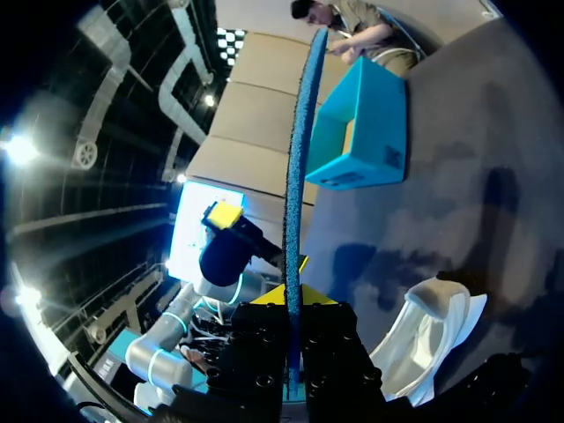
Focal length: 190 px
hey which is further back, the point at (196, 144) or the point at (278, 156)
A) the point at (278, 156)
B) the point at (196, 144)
B)
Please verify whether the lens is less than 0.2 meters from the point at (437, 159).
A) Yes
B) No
B)
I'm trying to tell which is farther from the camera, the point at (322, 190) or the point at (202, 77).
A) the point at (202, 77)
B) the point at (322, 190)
A)
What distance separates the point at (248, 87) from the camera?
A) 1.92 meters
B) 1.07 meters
A)
